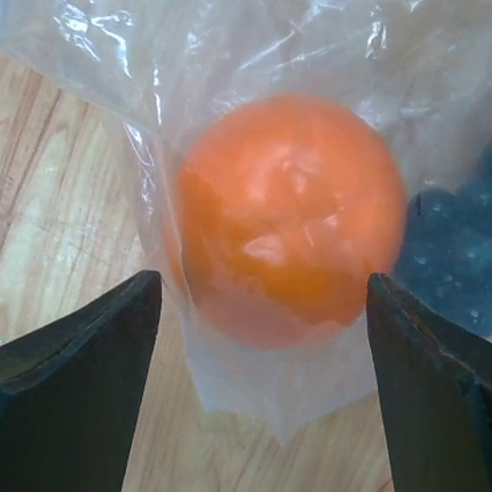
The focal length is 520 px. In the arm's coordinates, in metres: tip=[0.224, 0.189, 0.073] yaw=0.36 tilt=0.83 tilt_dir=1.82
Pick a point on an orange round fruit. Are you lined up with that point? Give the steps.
Orange round fruit: at (289, 195)
Spot straight below the gripper: (258, 279)
Error right in the picture ~ 0.010 m
Error up in the picture ~ 0.025 m
Picture right, in the arm's axes = (cos(yaw), sin(yaw)) = (cos(0.36), sin(0.36)) = (0.936, 0.352)
Picture up, in the arm's axes = (-sin(yaw), cos(yaw)) = (-0.352, 0.936)
Move = error right * picture right + error up * picture up = 0.010 * (0.936, 0.352) + 0.025 * (-0.352, 0.936) = (0.001, 0.027) m
Goal = tip + move = (0.224, 0.189) + (0.001, 0.027) = (0.225, 0.216) m
Distance to move = sqrt(0.001**2 + 0.027**2) = 0.027 m
Lined up (within 0.02 m)? 0.027 >= 0.02, so no
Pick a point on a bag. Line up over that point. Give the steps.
Bag: at (304, 68)
Spot straight below the gripper: (258, 279)
Error right in the picture ~ 0.022 m
Error up in the picture ~ 0.077 m
Picture right, in the arm's axes = (cos(yaw), sin(yaw)) = (cos(0.36), sin(0.36)) = (0.936, 0.352)
Picture up, in the arm's axes = (-sin(yaw), cos(yaw)) = (-0.352, 0.936)
Move = error right * picture right + error up * picture up = 0.022 * (0.936, 0.352) + 0.077 * (-0.352, 0.936) = (-0.007, 0.080) m
Goal = tip + move = (0.224, 0.189) + (-0.007, 0.080) = (0.217, 0.269) m
Distance to move = sqrt((-0.007)**2 + 0.080**2) = 0.080 m
Lined up before the move (within 0.02 m)? 0.080 >= 0.02, so no
